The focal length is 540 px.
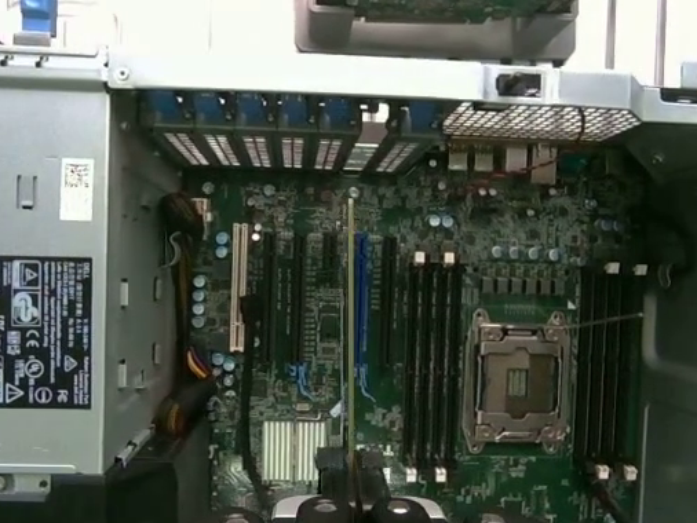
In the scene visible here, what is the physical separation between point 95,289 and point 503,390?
0.925 ft

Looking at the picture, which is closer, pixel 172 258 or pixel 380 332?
pixel 172 258

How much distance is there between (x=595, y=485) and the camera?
375mm

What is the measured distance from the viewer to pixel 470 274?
38.8cm

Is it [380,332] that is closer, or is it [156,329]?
[156,329]

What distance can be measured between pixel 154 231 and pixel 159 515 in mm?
151

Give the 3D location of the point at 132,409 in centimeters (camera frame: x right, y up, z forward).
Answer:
(-10.9, -7.5, 26.6)

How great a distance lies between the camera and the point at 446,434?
381mm

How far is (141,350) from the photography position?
0.281 m

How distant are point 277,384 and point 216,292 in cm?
7.7

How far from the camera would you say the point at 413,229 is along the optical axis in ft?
1.263

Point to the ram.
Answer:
(353, 329)

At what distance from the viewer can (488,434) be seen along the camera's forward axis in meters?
0.381

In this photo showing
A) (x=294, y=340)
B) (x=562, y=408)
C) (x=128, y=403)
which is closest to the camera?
(x=128, y=403)

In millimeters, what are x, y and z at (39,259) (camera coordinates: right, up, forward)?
(-129, 1, 220)

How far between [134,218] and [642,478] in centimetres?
38.5

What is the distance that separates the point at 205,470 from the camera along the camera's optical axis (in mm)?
335

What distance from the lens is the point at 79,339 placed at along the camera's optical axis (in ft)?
0.727
